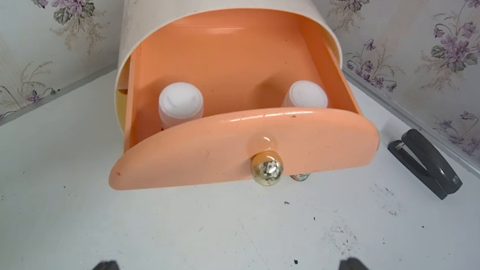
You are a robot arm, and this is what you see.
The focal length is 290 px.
<question>Please work out how wide the black stapler is. Answer in inches.</question>
<answer>2.0 in</answer>
<question>width of the knob, in inches?</question>
<answer>0.8 in</answer>
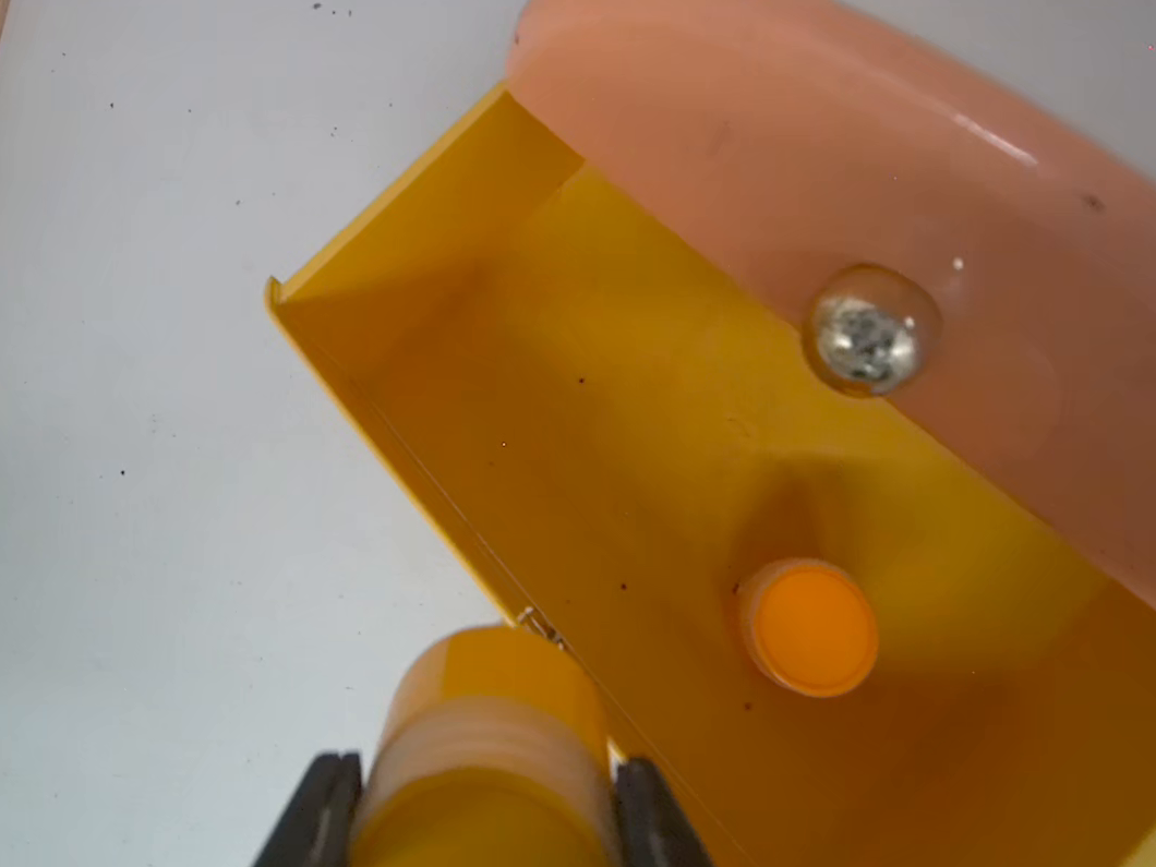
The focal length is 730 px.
<question>Please work out how wide the orange lid is. Answer in inches.</question>
<answer>1.4 in</answer>
